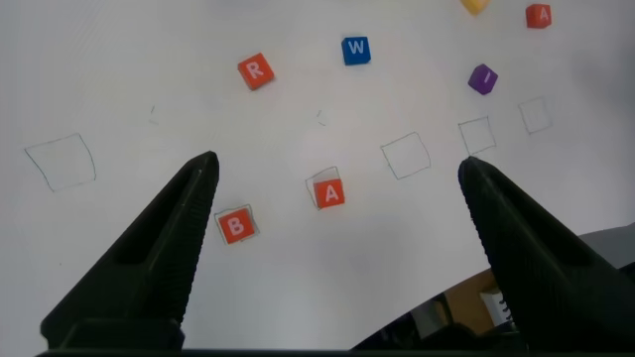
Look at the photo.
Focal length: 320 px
To pan the camera from the block located at 254,68 toward the blue cube located at 355,48, which way should it not turn, left or right? Left
Would a coin placed midway between the blue cube located at 355,48 and the block located at 254,68 be on the left of the block located at 254,68 in the photo? No
